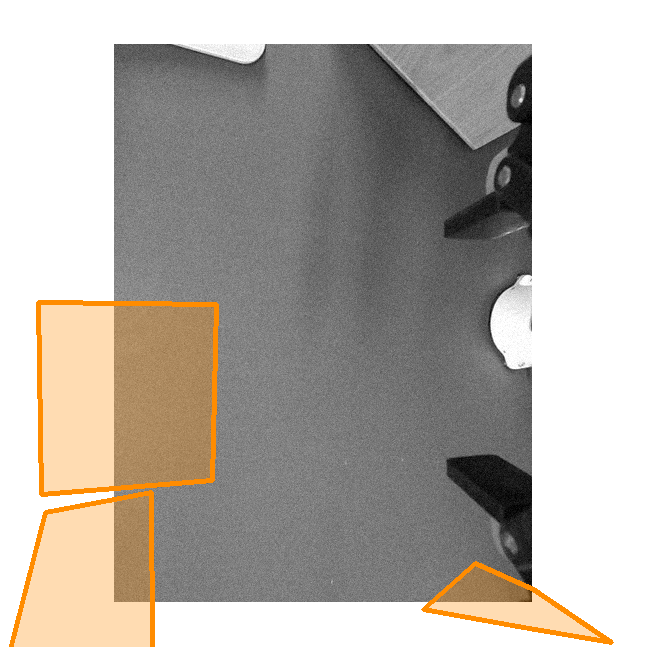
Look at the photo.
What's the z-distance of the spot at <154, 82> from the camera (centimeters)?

50.7

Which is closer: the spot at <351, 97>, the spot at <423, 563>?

spot at <351, 97>

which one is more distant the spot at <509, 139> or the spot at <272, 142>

spot at <509, 139>

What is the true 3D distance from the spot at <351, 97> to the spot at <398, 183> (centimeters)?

15.5

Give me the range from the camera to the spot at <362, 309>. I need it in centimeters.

63.0

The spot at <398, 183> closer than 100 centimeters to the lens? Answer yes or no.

Yes

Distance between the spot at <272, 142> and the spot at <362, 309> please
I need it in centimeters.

29.5

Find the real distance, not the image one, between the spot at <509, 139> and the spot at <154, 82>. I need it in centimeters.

62.2

